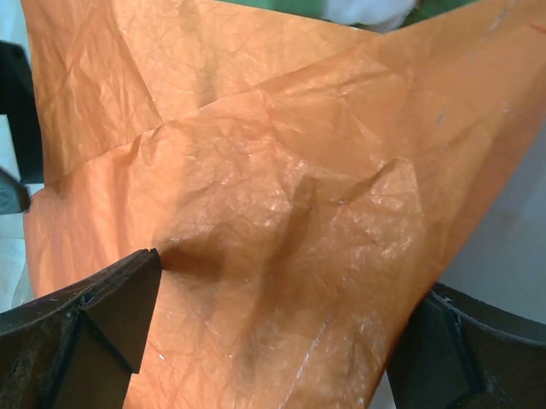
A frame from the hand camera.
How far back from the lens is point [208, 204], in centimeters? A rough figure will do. 14
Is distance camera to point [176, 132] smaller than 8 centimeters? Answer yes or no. No.
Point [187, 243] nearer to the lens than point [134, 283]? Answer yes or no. No.
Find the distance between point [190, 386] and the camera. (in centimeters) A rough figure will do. 15
